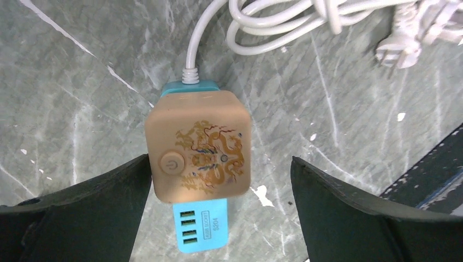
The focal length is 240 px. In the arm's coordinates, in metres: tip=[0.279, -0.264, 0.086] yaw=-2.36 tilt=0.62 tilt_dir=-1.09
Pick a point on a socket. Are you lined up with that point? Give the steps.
Socket: at (199, 150)
Going straight down, the gripper lands at: (221, 160)
Gap right in the picture ≈ -0.014 m
Gap up in the picture ≈ 0.014 m
Picture right, in the arm's axes = (cos(yaw), sin(yaw)) = (cos(-2.36), sin(-2.36)) = (-0.710, -0.704)
Picture up, in the arm's axes = (-sin(yaw), cos(yaw)) = (0.704, -0.710)
Move = gap right * picture right + gap up * picture up = -0.014 * (-0.710, -0.704) + 0.014 * (0.704, -0.710) = (0.020, 0.000) m
Goal = tip + move = (0.279, -0.264) + (0.020, 0.000) = (0.299, -0.264) m
Distance to move = sqrt(0.020^2 + 0.000^2) = 0.02000 m
Lined up (within 0.02 m)? 0.02000 >= 0.02, so no
